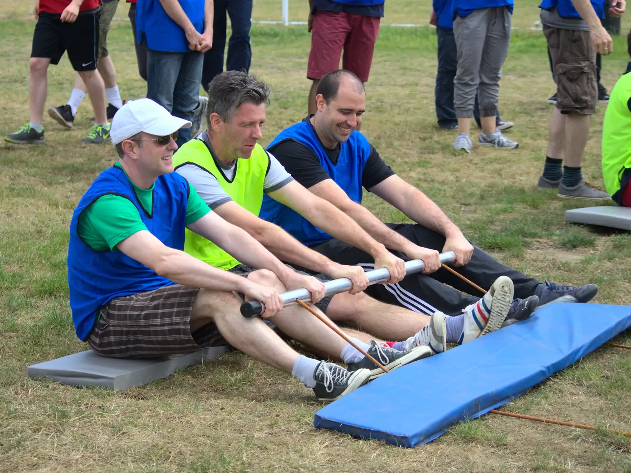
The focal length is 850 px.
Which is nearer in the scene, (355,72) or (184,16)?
(184,16)

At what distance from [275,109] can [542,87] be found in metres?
4.30

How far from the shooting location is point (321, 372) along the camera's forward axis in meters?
3.20

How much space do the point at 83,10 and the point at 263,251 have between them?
15.1 ft

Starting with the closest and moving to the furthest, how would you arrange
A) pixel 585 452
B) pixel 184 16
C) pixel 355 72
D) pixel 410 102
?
1. pixel 585 452
2. pixel 184 16
3. pixel 355 72
4. pixel 410 102

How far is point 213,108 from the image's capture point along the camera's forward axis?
3.87 meters

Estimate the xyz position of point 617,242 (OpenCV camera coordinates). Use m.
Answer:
(1.92, 0.04, 5.37)

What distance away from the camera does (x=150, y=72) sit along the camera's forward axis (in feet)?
20.7

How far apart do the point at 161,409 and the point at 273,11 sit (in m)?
21.1

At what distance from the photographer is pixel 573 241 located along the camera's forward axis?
214 inches

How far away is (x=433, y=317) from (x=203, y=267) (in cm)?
94

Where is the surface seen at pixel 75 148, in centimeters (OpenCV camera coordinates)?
(-221, -81, 779)

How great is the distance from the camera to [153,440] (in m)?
2.82

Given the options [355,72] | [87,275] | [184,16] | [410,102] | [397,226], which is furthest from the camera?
[410,102]

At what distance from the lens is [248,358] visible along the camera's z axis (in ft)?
12.4

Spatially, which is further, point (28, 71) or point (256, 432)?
point (28, 71)

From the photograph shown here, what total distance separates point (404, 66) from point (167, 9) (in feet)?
26.2

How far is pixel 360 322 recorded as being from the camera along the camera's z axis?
158 inches

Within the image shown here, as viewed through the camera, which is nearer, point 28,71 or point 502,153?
point 502,153

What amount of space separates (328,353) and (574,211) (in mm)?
2885

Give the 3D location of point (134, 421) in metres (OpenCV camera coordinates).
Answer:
(-0.64, 0.65, 2.99)

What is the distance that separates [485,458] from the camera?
8.97 feet

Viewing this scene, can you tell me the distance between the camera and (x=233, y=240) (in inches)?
141
